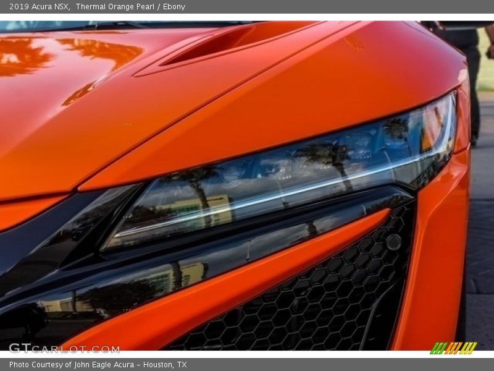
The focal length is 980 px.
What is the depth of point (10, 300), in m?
1.31
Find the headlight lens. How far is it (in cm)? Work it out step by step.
Position in the image: (293, 175)
Edges: (107, 239), (453, 130)
Apparent size = √((453 − 107)² + (239 − 130)²) = 363 px
Actual size ≈ 54.0 cm
Depth = focal length × actual size ÷ apparent size = 980 × 54.0 ÷ 363 = 145.8 cm
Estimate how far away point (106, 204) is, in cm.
138.2
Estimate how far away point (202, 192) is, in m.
1.41
